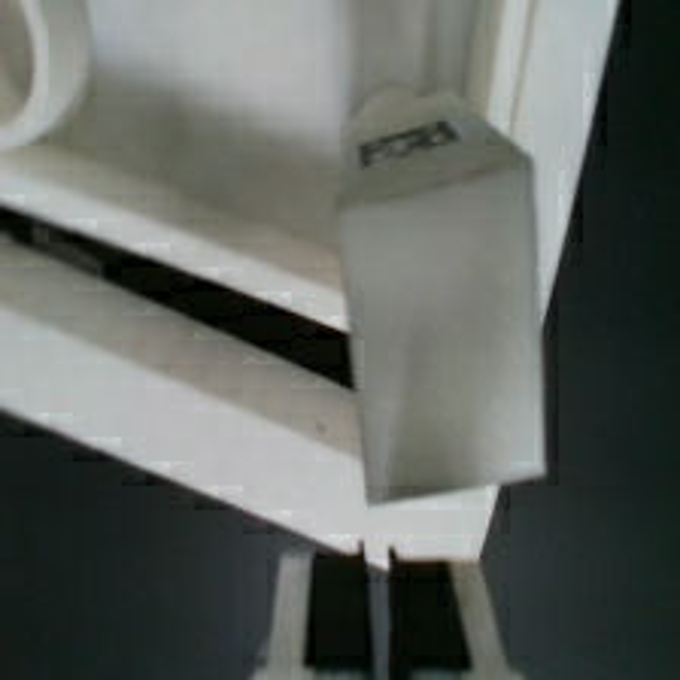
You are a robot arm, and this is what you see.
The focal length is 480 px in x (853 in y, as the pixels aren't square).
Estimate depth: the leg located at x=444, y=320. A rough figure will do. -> 8 cm.
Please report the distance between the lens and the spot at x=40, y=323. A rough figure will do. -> 14 cm from the camera.
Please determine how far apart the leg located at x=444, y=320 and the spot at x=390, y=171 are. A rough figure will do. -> Just about 2 cm.
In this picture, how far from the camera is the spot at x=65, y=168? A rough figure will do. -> 15 cm from the camera.
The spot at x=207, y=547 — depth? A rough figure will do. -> I'd estimate 19 cm.
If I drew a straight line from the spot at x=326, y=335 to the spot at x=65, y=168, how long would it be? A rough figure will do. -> Straight line: 9 cm.
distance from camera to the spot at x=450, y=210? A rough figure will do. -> Roughly 8 cm from the viewpoint.
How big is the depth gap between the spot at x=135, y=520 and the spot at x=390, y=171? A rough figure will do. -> The gap is 10 cm.
